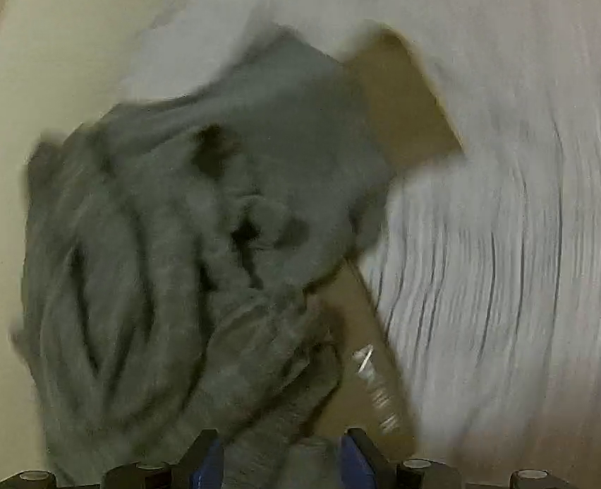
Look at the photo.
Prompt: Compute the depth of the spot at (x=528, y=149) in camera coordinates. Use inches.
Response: 12.3 inches

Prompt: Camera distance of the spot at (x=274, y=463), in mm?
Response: 260 millimetres

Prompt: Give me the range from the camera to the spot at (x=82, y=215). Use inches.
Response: 11.5 inches

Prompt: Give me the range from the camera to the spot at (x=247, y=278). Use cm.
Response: 28.4 centimetres

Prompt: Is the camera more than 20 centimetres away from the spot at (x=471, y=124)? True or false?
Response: true

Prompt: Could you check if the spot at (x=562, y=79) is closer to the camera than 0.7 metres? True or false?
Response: true

